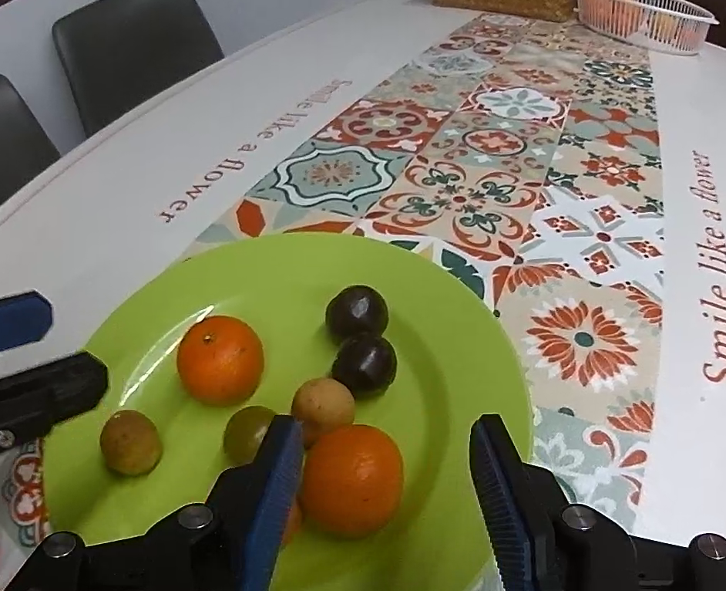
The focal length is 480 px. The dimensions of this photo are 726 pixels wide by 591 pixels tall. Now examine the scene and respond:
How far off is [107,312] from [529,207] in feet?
0.919

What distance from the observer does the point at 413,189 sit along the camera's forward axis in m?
0.323

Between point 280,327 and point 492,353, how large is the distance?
0.104 metres

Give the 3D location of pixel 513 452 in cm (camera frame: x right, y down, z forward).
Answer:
(3.2, 3.4, 9.4)

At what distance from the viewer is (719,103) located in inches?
17.15

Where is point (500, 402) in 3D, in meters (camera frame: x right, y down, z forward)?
(0.054, 0.043, 0.180)

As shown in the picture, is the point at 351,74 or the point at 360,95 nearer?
the point at 360,95

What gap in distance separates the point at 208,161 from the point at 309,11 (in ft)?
4.354

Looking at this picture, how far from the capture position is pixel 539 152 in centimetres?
34.9

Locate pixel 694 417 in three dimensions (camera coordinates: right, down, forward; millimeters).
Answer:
(156, 58, 180)

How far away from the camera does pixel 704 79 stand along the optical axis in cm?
49.4

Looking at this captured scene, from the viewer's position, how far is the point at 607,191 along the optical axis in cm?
30.6

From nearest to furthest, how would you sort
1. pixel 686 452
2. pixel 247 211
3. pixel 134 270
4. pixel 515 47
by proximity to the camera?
pixel 686 452 < pixel 134 270 < pixel 247 211 < pixel 515 47

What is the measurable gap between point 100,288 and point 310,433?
19.9 cm

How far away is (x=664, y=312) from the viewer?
0.225m

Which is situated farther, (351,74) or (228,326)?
(351,74)

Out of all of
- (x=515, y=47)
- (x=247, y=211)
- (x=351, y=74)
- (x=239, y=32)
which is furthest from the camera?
(x=239, y=32)

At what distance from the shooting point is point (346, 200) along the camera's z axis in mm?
320

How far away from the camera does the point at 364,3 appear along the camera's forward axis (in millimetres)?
812

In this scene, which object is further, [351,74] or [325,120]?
[351,74]

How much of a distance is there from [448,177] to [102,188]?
0.307 m

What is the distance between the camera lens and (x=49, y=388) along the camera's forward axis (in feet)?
0.345

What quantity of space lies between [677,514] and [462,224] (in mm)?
204
